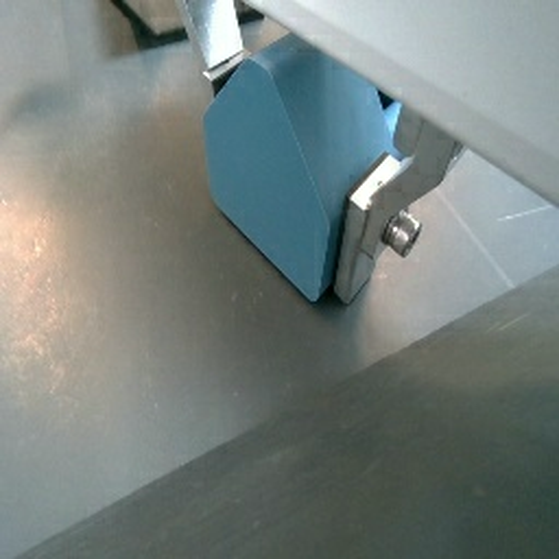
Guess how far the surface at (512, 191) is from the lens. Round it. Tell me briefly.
Around 6 in.
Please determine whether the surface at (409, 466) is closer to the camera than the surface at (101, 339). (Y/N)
Y.
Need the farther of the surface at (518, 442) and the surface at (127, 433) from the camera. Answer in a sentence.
I'd go with the surface at (127, 433).
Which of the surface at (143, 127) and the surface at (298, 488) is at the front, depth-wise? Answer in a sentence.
It looks like the surface at (298, 488) is nearer.
